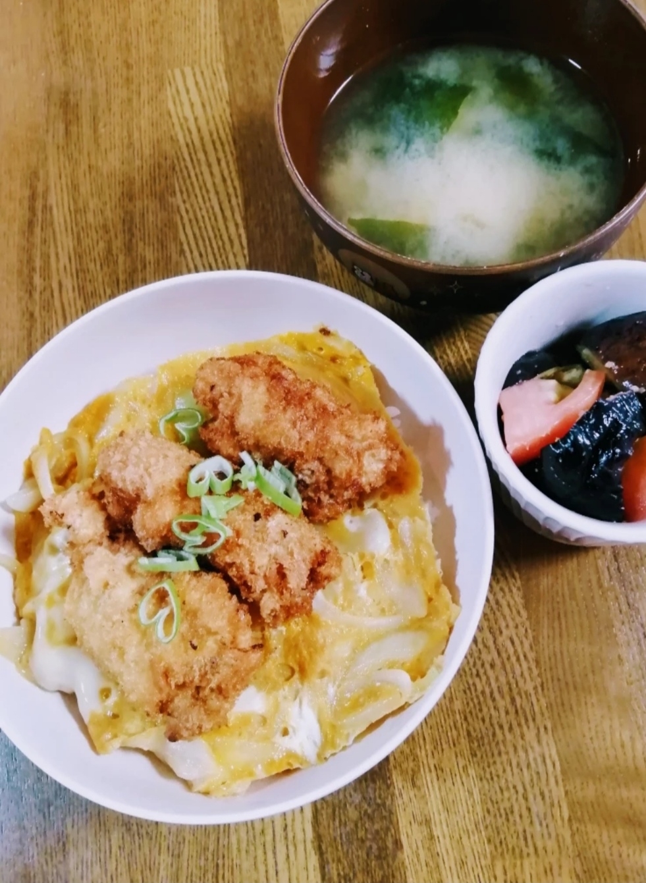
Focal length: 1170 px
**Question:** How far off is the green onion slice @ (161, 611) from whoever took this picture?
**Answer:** 38.0 cm

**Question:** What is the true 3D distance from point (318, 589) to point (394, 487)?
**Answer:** 4.7 cm

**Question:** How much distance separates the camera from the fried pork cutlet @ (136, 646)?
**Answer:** 37.9 cm

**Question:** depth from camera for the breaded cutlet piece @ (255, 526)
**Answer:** 38.6 cm

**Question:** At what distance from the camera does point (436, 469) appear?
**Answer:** 41.6 cm

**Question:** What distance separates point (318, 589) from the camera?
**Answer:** 39.1 cm

